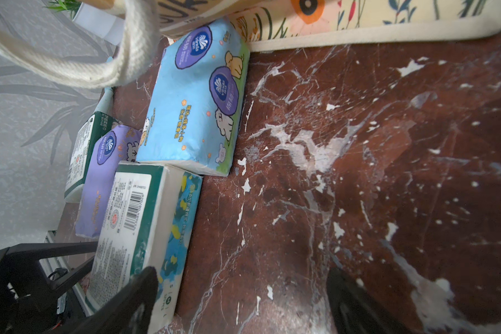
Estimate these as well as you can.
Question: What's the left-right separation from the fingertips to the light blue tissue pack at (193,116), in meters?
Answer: 0.04 meters to the left.

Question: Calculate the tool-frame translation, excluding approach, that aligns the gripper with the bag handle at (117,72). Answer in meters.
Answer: It's 0.07 meters to the left and 0.09 meters up in the gripper's frame.

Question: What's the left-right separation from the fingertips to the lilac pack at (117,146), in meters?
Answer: 0.16 meters to the left.

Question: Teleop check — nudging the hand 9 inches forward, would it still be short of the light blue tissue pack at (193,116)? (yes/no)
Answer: No

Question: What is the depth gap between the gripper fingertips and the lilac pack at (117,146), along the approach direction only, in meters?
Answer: It's 0.16 meters.

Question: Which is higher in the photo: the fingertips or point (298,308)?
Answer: The fingertips are higher in the photo.

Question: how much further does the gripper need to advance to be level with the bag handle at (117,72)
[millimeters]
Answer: The bag handle at (117,72) is 48 millimeters ahead.

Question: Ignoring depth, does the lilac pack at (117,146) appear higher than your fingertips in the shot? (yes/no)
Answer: Yes.

